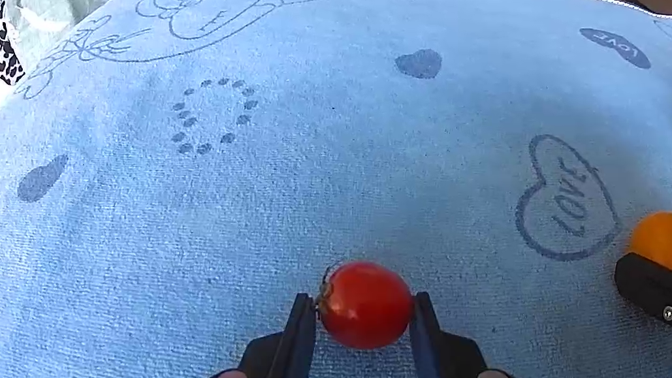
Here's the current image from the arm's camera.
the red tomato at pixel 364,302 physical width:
27 millimeters.
